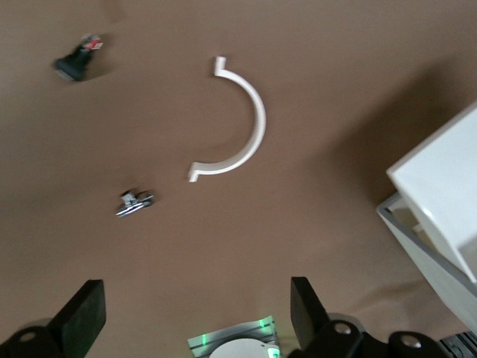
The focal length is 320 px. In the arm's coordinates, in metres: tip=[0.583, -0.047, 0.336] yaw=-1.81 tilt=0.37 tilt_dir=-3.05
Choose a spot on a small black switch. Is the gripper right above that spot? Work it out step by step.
Small black switch: pixel (80, 60)
Where the gripper would land: (183, 111)
Error right in the picture ≈ -0.126 m
Error up in the picture ≈ 0.082 m
Picture right, in the arm's axes = (cos(yaw), sin(yaw)) = (cos(-1.81), sin(-1.81)) = (-0.237, -0.972)
Picture up, in the arm's axes = (-sin(yaw), cos(yaw)) = (0.972, -0.237)
Move = error right * picture right + error up * picture up = -0.126 * (-0.237, -0.972) + 0.082 * (0.972, -0.237) = (0.110, 0.103) m
Goal = tip + move = (0.583, -0.047) + (0.110, 0.103) = (0.693, 0.056) m
Length of the move = sqrt(0.110^2 + 0.103^2) = 0.151 m
Lined up (within 0.02 m)? 0.151 >= 0.02, so no
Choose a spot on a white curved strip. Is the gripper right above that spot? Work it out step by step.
White curved strip: pixel (260, 122)
Where the gripper would land: (183, 111)
Error right in the picture ≈ 0.116 m
Error up in the picture ≈ -0.020 m
Picture right, in the arm's axes = (cos(yaw), sin(yaw)) = (cos(-1.81), sin(-1.81)) = (-0.237, -0.972)
Picture up, in the arm's axes = (-sin(yaw), cos(yaw)) = (0.972, -0.237)
Move = error right * picture right + error up * picture up = 0.116 * (-0.237, -0.972) + (-0.020) * (0.972, -0.237) = (-0.047, -0.108) m
Goal = tip + move = (0.583, -0.047) + (-0.047, -0.108) = (0.536, -0.155) m
Length of the move = sqrt((-0.047)^2 + (-0.108)^2) = 0.118 m
Lined up (within 0.02 m)? 0.118 >= 0.02, so no
